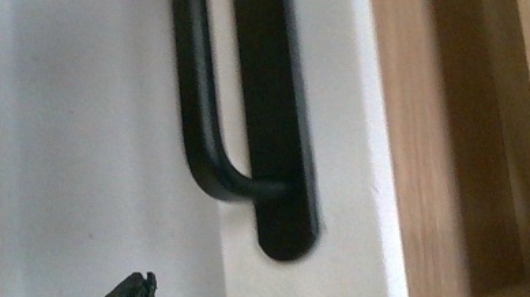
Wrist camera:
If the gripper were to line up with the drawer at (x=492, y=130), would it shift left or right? Right.
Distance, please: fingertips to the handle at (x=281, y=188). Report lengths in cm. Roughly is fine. 7 cm.
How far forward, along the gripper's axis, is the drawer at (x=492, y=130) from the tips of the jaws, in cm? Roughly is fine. 24 cm.
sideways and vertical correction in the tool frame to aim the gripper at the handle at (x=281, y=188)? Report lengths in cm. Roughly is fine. 2 cm left, then 2 cm down.
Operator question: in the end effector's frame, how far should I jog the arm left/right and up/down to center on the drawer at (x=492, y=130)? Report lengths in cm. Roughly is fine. 11 cm right, then 10 cm down.
